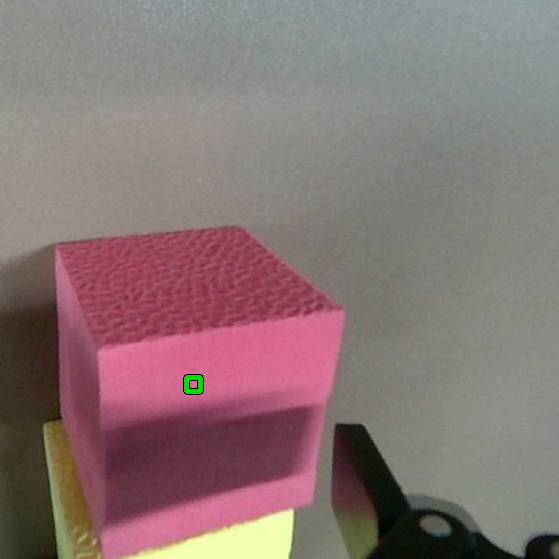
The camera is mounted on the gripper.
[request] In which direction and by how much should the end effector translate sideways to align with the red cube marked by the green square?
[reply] 10 millimeters right
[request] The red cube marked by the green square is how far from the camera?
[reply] 131 millimeters
